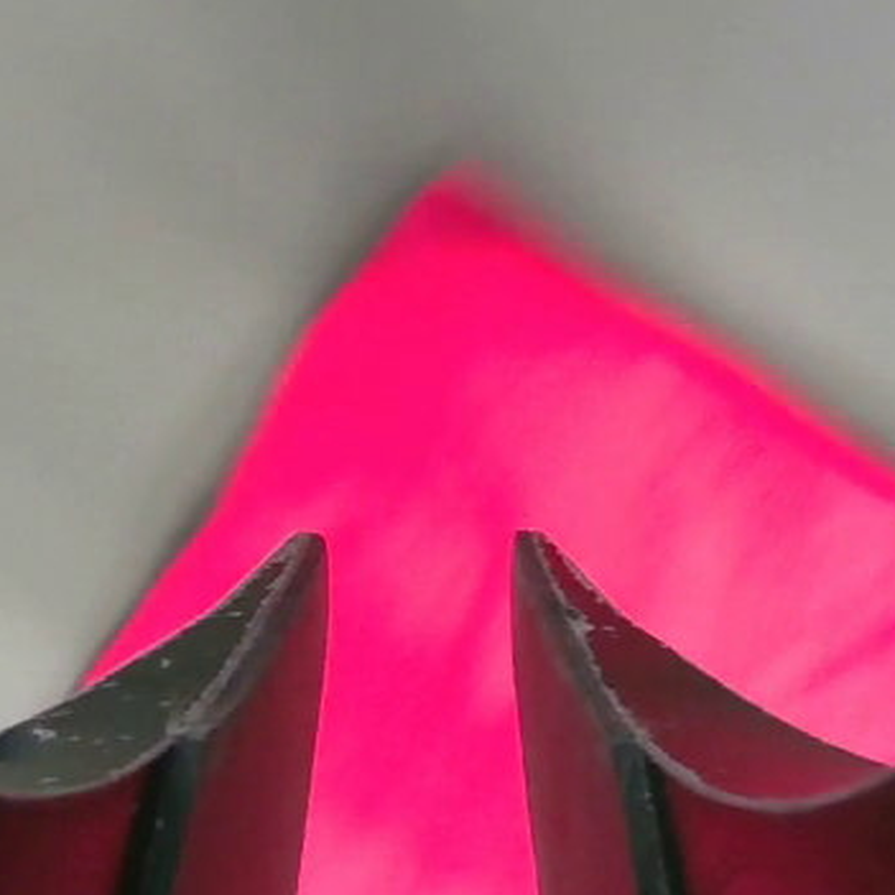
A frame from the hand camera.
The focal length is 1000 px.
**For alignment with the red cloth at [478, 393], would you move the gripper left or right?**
Right, that's it.

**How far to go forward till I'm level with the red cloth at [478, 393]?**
50mm more.

